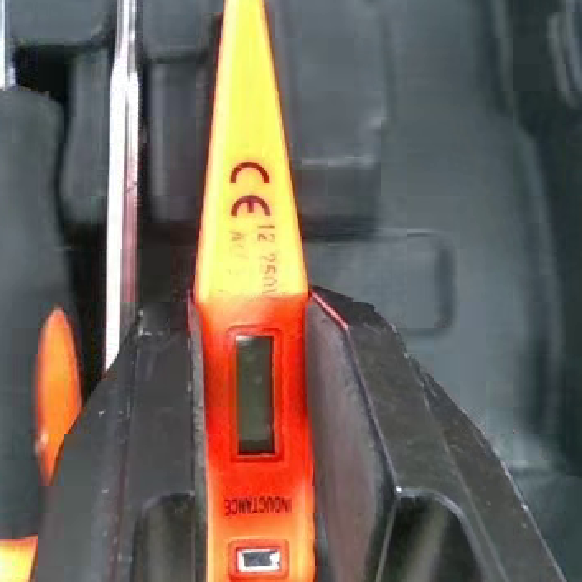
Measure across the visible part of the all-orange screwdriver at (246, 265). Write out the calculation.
Real size ~ 1.5 cm
Opposite edges: (197, 267), (304, 264)
Apparent size = sqrt((304 - 197)**2 + (267 - 264)**2) = 107 px
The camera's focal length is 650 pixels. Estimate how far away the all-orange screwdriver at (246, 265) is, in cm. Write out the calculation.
Depth = focal length * real size / apparent size = 650 * 1.5 / 107 = 9.1 cm
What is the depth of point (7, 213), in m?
0.110
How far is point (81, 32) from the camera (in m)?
0.114
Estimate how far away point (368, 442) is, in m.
0.065
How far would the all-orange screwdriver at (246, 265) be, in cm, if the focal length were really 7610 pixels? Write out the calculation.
Depth = focal length * real size / apparent size = 7610 * 1.5 / 107 = 106.7 cm
